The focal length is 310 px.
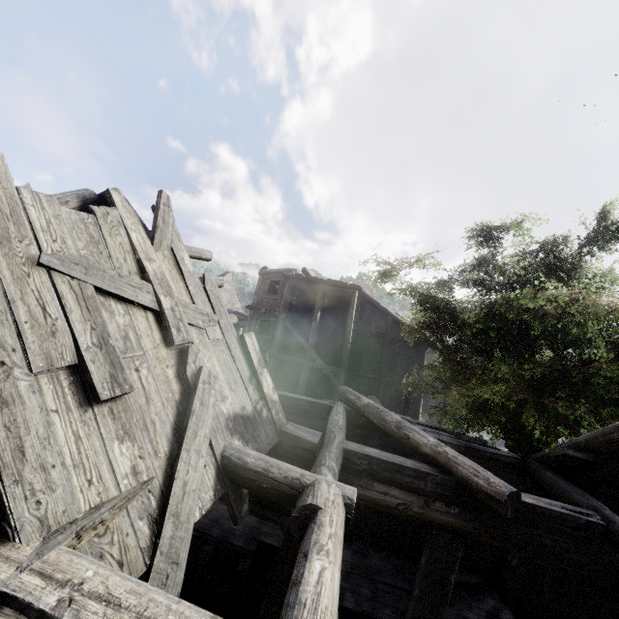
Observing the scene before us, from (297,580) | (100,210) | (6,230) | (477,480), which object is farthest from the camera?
(477,480)

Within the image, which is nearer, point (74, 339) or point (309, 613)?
point (309, 613)

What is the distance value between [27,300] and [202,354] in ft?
7.11

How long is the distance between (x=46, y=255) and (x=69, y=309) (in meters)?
0.62

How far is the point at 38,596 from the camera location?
6.17ft

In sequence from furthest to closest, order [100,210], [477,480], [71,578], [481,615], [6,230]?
[481,615], [477,480], [100,210], [6,230], [71,578]

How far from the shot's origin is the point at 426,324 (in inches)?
598

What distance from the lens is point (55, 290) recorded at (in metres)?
3.18

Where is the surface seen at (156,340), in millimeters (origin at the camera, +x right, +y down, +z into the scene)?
(-2008, 412, 4055)

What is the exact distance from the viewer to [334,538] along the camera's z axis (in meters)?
2.91

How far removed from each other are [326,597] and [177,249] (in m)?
4.94

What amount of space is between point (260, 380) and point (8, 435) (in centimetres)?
351

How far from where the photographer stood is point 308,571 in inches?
96.8

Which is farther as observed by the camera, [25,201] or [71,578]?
[25,201]

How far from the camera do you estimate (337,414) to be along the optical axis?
691 centimetres

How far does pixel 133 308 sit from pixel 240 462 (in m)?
2.43

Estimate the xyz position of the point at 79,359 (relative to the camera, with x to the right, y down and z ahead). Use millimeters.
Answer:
(-2283, 495, 3076)

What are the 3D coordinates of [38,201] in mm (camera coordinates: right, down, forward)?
(-3065, -1218, 3496)

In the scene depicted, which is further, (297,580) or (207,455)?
(207,455)

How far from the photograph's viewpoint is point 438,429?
347 inches

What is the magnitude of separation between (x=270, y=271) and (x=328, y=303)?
189 inches

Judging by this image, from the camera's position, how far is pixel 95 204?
455 centimetres

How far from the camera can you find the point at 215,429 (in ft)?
13.6
